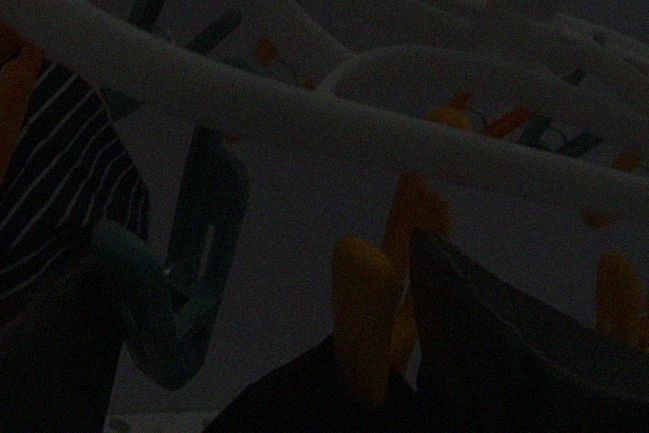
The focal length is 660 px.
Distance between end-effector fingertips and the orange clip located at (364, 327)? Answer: 2.7 cm.
